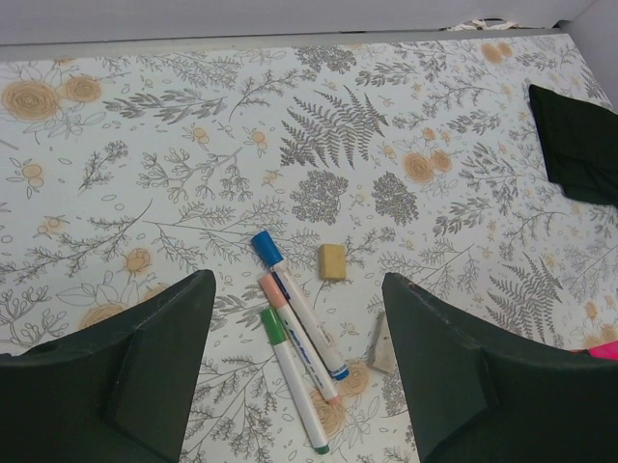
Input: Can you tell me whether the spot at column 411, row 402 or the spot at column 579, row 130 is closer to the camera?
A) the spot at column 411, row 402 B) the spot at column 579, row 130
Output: A)
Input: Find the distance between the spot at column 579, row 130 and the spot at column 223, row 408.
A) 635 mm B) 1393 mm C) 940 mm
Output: A)
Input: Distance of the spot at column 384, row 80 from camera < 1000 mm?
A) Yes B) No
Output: A)
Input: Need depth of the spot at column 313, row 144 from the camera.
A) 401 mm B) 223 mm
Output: A)
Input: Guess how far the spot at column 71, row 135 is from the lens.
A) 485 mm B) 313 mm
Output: B)
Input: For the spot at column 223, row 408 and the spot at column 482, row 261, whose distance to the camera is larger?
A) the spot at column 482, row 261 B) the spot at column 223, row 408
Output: A)
